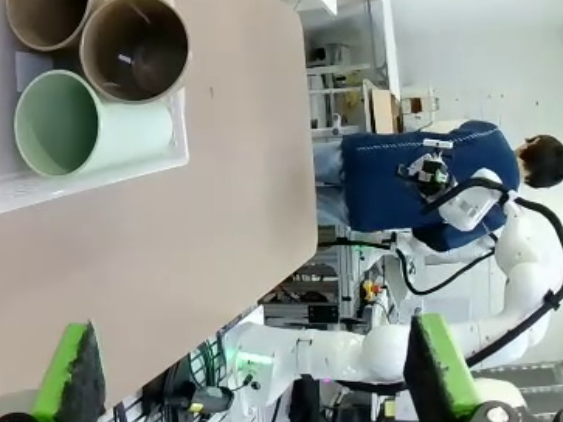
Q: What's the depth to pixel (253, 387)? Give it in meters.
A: 1.224 metres
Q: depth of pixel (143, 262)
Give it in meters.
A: 0.618 metres
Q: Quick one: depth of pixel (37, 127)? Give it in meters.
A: 0.439 metres
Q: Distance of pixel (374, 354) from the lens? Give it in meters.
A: 1.099 metres
